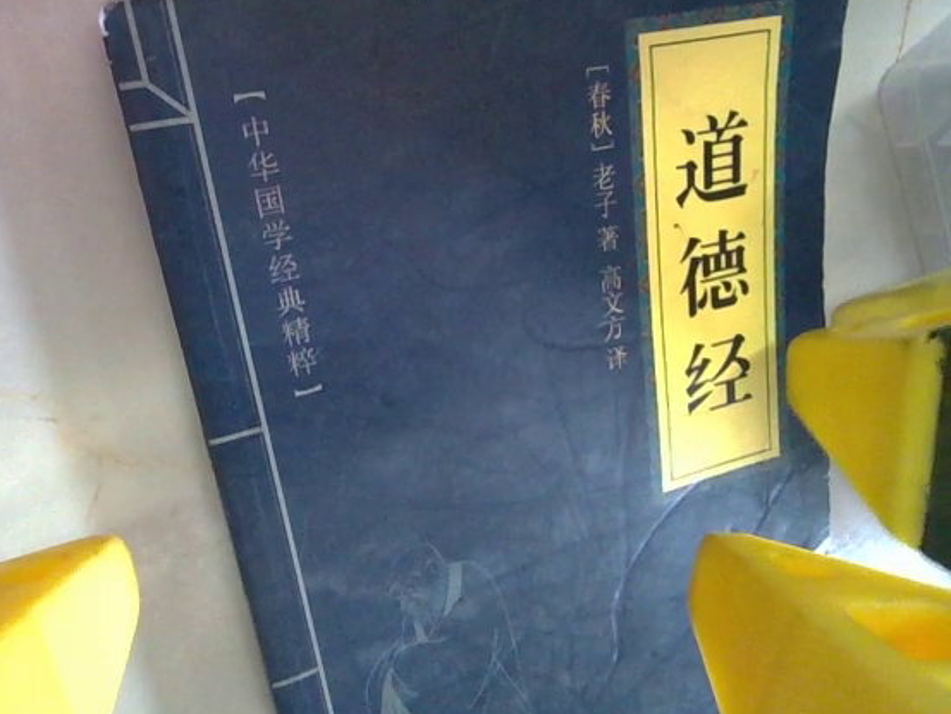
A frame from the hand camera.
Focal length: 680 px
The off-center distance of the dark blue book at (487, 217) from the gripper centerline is 14 millimetres to the right.
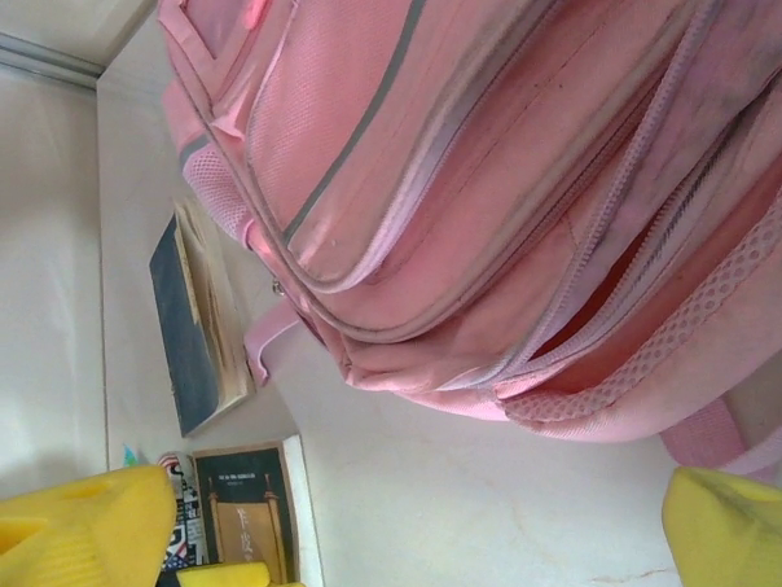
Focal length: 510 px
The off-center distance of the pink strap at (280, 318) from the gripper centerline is 98 millimetres to the left.
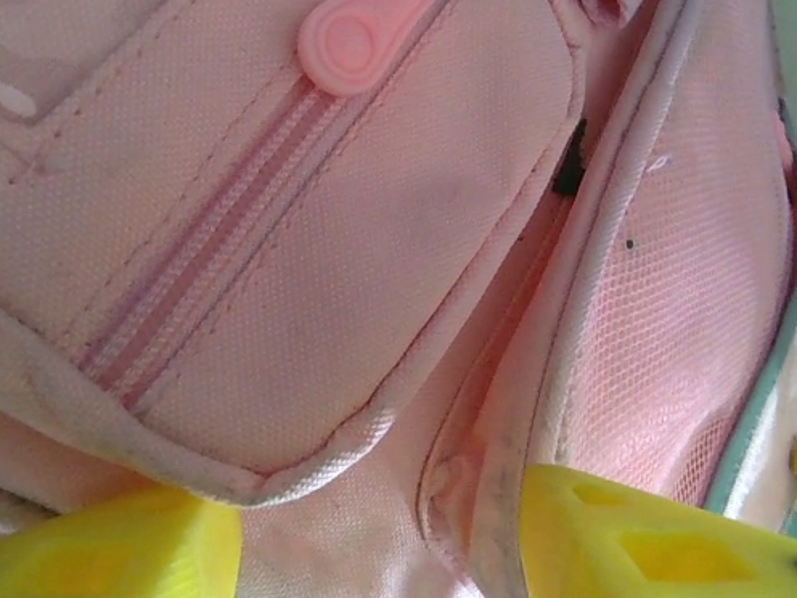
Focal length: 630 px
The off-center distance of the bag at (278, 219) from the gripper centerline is 14 millimetres to the left.
